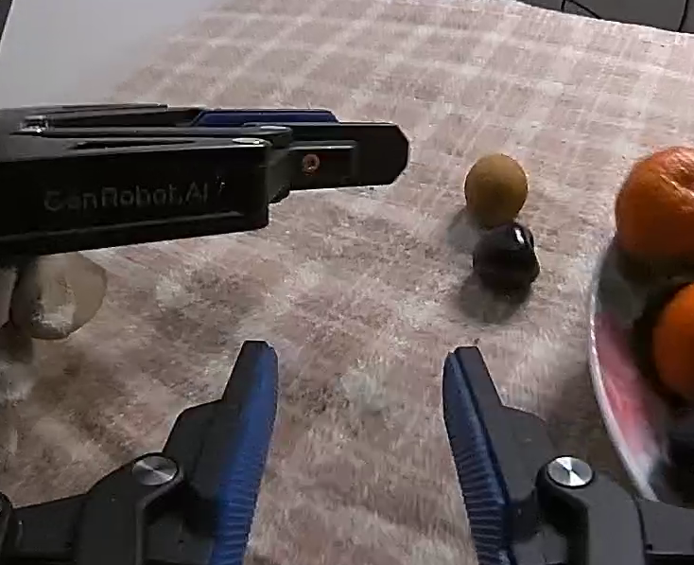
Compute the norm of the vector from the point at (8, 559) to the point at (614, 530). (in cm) 8.0 cm.
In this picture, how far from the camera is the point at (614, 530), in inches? 2.6 in.
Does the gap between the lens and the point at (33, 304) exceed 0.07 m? Yes.
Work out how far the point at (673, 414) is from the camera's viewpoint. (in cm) 13.8 cm.
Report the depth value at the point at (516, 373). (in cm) 18.3 cm.
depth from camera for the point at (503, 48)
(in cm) 31.4 cm.
